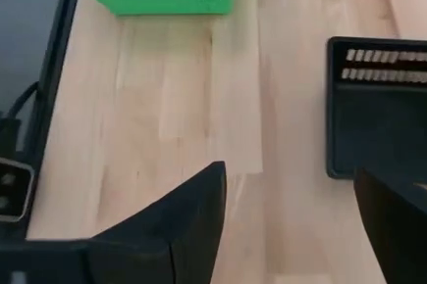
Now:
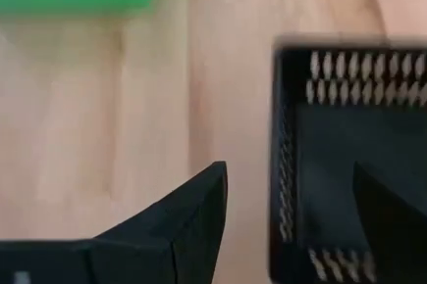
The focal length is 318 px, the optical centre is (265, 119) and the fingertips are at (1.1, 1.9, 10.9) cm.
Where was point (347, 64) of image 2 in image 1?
[373, 55]
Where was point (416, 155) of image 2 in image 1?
[418, 117]
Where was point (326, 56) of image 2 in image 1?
[359, 49]
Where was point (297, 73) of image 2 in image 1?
[340, 60]
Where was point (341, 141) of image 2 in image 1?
[366, 108]
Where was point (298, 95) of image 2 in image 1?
[338, 75]
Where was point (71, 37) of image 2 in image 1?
[174, 32]
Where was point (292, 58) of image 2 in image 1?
[337, 49]
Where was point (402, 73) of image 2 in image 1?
[409, 63]
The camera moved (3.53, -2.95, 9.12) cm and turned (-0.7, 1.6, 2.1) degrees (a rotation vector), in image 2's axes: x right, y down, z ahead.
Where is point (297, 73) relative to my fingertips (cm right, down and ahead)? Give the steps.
Match in image 1: (340, 60)
Lens distortion: small
With the camera's turn undone = (340, 60) rotated by (0.7, -1.6, -2.1) degrees = (329, 54)
Disparity in x = 329 - 297 = 32 px
Pixels from centre = 329 - 265 = 64 px
Depth = (focal length * move right - pixels from centre * move ahead) / disparity = (318 * 3.53 - 64 * 9.12) / 32 = (1122.54 - 583.68) / 32 = 538.86 / 32 = 16.8 cm
Right of the camera = (x - centre x) * depth / focal length = (297 - 265) * 16.8 / 318 = 1.7 cm
Down from the camera = (y - centre y) * depth / focal length = (73 - 119) * 16.8 / 318 = -2.4 cm
From the fingertips = (right, down, depth) - fingertips = (1.7, -2.4, 16.8) - (1.1, 1.9, 10.9) = (0.6, -4.3, 5.9) cm
If I closed now, would that point be between the fingertips? no
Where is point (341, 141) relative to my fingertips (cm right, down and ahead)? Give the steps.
Match in image 1: (366, 108)
Lens distortion: small
With the camera's turn undone = (366, 108) rotated by (0.7, -1.6, -2.1) degrees = (356, 101)
Disparity in y = 101 - 141 = -40 px
Pixels from centre = 101 - 119 = -18 px
Depth = (focal length * move down - pixels from centre * move ahead) / disparity = (318 * (-2.95) - (-18) * 9.12) / (-40) = (-938.1 - (-164.16)) / (-40) = -773.94 / (-40) = 19.3 cm
Right of the camera = (x - centre x) * depth / focal length = (341 - 265) * 19.3 / 318 = 4.6 cm
Down from the camera = (y - centre y) * depth / focal length = (141 - 119) * 19.3 / 318 = 1.3 cm
From the fingertips = (right, down, depth) - fingertips = (4.6, 1.3, 19.3) - (1.1, 1.9, 10.9) = (3.5, -0.6, 8.4) cm
If I closed now, would that point be between the fingertips? no
